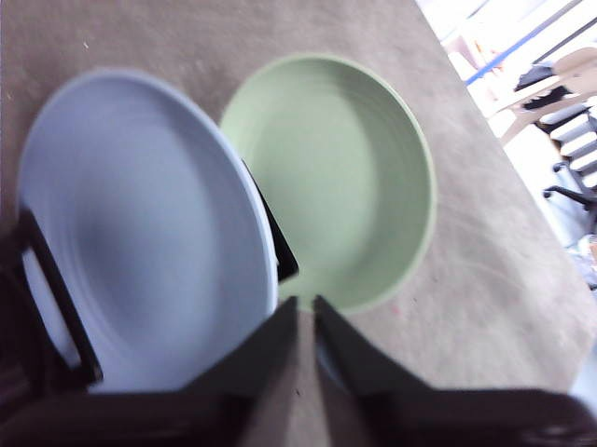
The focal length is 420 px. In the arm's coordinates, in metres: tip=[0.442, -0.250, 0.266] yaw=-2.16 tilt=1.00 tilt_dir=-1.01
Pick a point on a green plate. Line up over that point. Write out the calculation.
Green plate: pixel (332, 148)
Going straight down, the gripper lands at: (128, 409)
Offset right in the image: about 0.097 m
Offset up in the image: about 0.190 m
Image right, in the arm's axes = (cos(yaw), sin(yaw)) = (cos(-2.16), sin(-2.16)) = (-0.556, -0.831)
Image up, in the arm's axes = (-sin(yaw), cos(yaw)) = (0.831, -0.556)
Move = offset right * image right + offset up * image up = 0.097 * (-0.556, -0.831) + 0.190 * (0.831, -0.556) = (0.104, -0.186) m
Target = tip + move = (0.442, -0.250) + (0.104, -0.186) = (0.546, -0.436) m
Distance to move = sqrt(0.104^2 + (-0.186)^2) = 0.213 m
Already lined up (within 0.02 m)? 0.213 >= 0.02, so no
